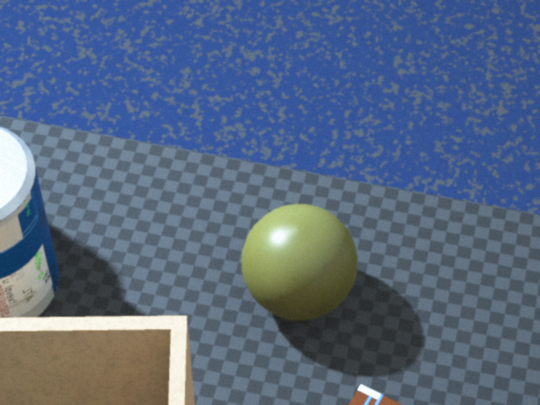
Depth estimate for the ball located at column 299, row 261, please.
75.7 centimetres

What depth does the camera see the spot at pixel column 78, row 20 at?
203.3 centimetres

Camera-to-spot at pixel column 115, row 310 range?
81.0 centimetres

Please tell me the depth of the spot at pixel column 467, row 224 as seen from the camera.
84.7 centimetres

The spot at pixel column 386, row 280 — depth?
82.3 centimetres

